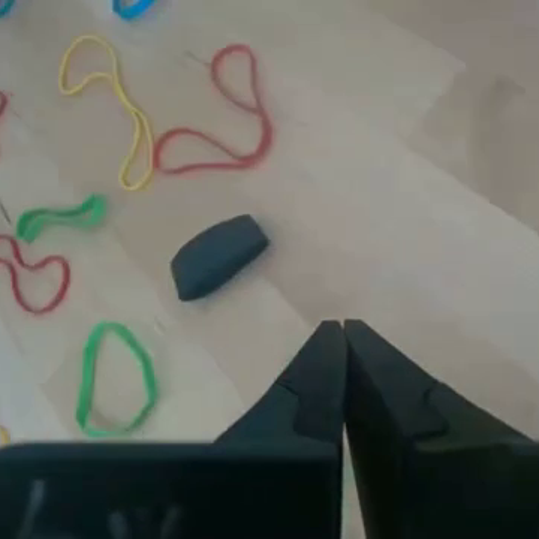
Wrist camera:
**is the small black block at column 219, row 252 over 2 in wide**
Nope.

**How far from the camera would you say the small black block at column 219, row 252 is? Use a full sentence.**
The distance between the lens and the small black block at column 219, row 252 is 23.6 cm.

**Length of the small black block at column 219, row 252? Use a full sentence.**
Based on the photo, the length of the small black block at column 219, row 252 is estimated at 5.0 cm.

